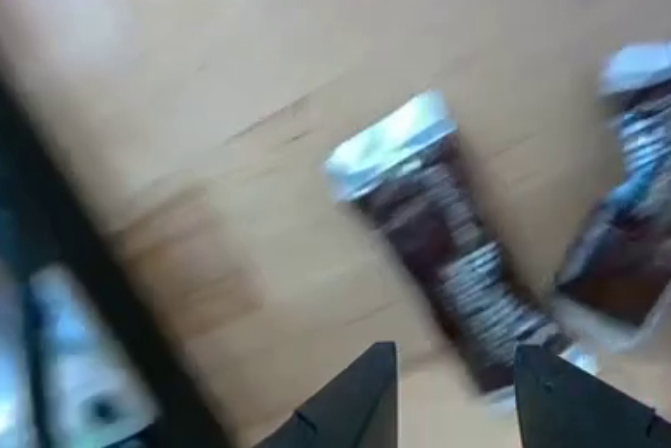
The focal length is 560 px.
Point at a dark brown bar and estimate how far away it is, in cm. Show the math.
Pixel: (447, 274)
Edges: (376, 122), (508, 393)
Apparent size = √((508 - 376)² + (393 - 122)²) = 301 px
True size ≈ 7.3 cm
Depth = focal length · true size / apparent size = 560 · 7.3 / 301 = 13.6 cm
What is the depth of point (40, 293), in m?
0.140
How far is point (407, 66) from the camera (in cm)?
13.0
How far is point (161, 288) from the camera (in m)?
0.163
